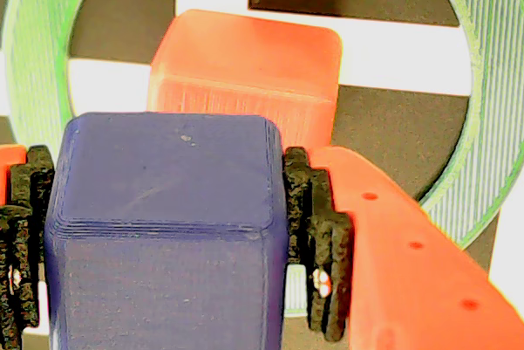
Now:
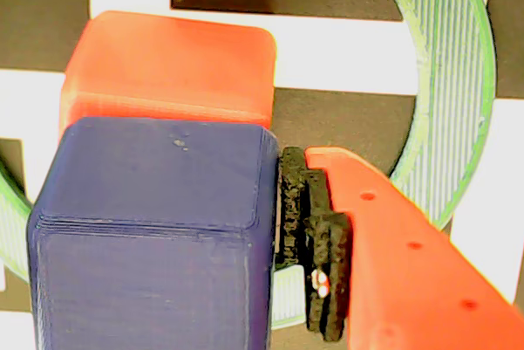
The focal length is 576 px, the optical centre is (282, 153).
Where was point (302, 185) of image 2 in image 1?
moved
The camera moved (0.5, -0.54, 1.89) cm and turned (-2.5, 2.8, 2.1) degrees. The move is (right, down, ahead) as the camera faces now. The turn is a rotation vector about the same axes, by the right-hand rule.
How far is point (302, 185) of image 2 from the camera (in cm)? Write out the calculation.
Same point in image 1: it moved, so can't triangulate
Depth: about 12.2 cm
